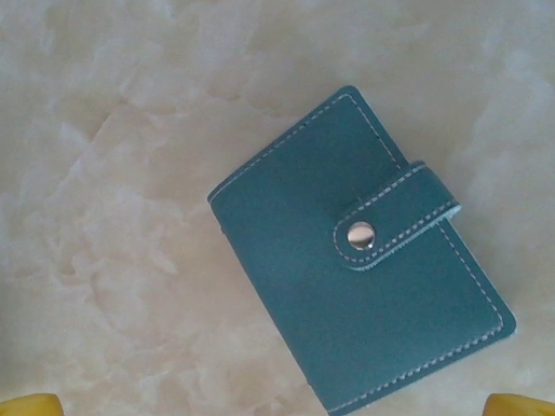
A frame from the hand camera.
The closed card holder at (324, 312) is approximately 80 mm in width.
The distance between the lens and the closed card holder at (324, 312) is 158 mm.
